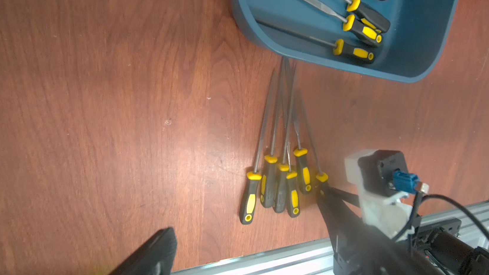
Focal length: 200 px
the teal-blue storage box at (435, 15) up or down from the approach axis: Up.
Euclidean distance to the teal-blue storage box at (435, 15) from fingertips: 11.5 in.
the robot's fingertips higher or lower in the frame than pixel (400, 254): Higher.
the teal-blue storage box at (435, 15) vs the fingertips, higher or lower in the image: Higher.
